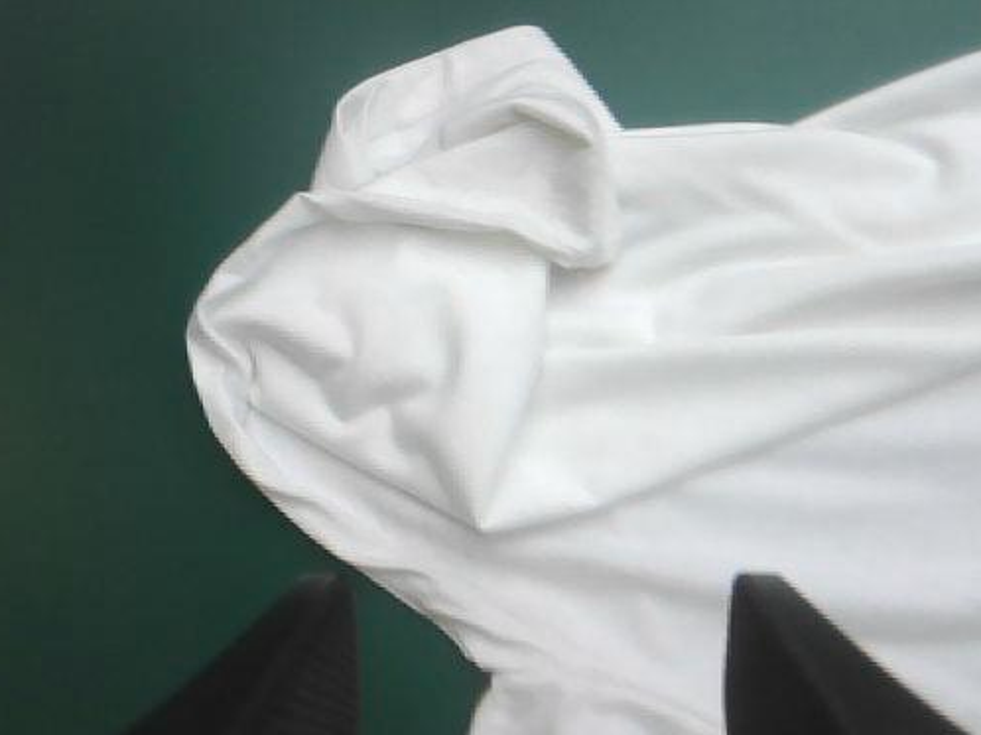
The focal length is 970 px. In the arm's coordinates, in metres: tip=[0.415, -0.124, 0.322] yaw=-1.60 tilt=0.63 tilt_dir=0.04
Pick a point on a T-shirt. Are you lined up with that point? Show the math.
T-shirt: at (743, 357)
Where the gripper would land if lowered vertically: (580, 650)
Offset right in the image: about 0.067 m
Offset up in the image: about 0.107 m
Image right, in the arm's axes = (cos(yaw), sin(yaw)) = (cos(-1.60), sin(-1.60)) = (-0.029, -1.000)
Image up, in the arm's axes = (-sin(yaw), cos(yaw)) = (1.000, -0.029)
Move = offset right * image right + offset up * image up = 0.067 * (-0.029, -1.000) + 0.107 * (1.000, -0.029) = (0.105, -0.070) m
New position = tip + move = (0.415, -0.124) + (0.105, -0.070) = (0.520, -0.194) m
Length of the move = sqrt(0.105^2 + (-0.070)^2) = 0.126 m
Lined up (within 0.02 m)? 0.126 >= 0.02, so no
